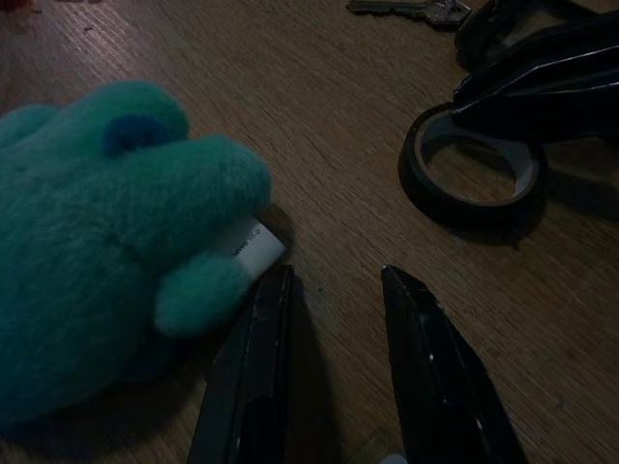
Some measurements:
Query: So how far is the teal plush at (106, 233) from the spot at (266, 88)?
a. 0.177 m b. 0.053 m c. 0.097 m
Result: c
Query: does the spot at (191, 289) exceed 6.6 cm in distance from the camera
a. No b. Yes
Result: b
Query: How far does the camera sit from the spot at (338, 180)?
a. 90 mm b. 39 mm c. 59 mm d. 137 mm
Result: d
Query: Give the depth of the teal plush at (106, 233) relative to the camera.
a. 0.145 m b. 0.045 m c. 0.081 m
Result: c
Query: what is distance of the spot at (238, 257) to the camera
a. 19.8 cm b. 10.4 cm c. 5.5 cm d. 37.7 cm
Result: b
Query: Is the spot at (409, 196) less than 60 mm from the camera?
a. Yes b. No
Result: b
